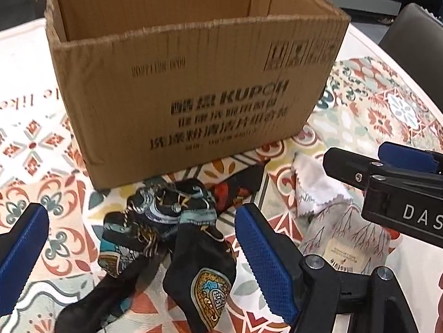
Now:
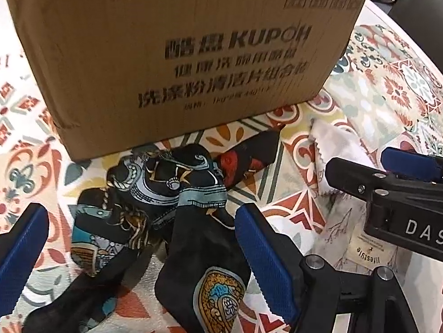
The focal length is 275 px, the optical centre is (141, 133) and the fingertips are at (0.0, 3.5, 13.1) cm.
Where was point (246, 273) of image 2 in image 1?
[232, 275]
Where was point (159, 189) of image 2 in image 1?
[166, 211]
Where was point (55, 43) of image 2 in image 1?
[91, 105]
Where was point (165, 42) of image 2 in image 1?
[171, 103]
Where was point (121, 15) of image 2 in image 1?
[140, 87]
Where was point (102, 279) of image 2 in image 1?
[122, 279]
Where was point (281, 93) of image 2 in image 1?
[267, 133]
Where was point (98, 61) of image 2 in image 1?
[121, 117]
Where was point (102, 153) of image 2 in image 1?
[119, 183]
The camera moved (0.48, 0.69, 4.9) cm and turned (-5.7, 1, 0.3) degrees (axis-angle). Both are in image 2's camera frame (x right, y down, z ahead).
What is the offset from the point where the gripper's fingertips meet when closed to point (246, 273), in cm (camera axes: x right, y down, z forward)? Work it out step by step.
Same point in image 1: (232, 275)
Lens distortion: too large to triangulate
Depth ≈ 11.7 cm
Right of the camera ≈ 5.2 cm
Down from the camera ≈ 7.0 cm
From the fingertips = (right, down, depth) - fingertips = (5.2, 7.0, 11.7) - (0.0, 3.5, 13.1) = (5.2, 3.5, -1.4) cm
Would closing now pinch that exact spot? no
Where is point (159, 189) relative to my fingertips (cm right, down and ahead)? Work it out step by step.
Same point in image 1: (166, 211)
Lens distortion: small
With the camera's turn undone = (166, 211) rotated by (5.7, -1, -0.3) degrees = (161, 182)
Disparity in y = 182 - 189 = -7 px, too small to triangulate
Depth ≈ 12.7 cm
Right of the camera = (x - centre x) · depth / focal length = (159 - 141) · 12.7 / 275 = 0.8 cm
Down from the camera = (y - centre y) · depth / focal length = (189 - 133) · 12.7 / 275 = 2.6 cm
From the fingertips = (right, down, depth) - fingertips = (0.8, 2.6, 12.7) - (0.0, 3.5, 13.1) = (0.8, -0.9, -0.4) cm
Would closing now pinch that exact spot? yes
